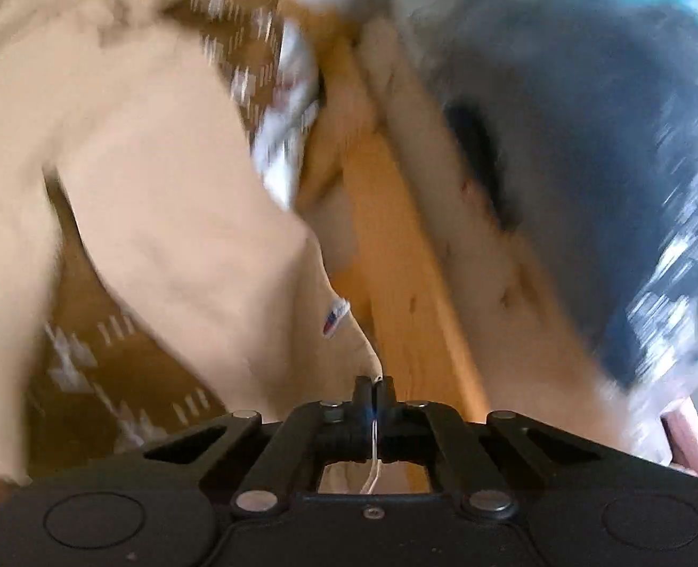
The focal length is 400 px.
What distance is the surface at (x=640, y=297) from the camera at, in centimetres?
13.5 centimetres.
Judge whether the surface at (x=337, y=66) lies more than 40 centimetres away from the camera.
Yes.
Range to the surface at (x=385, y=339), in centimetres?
25.2 centimetres.
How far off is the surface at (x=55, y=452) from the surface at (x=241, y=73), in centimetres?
37.9 centimetres.
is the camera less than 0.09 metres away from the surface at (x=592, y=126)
No.
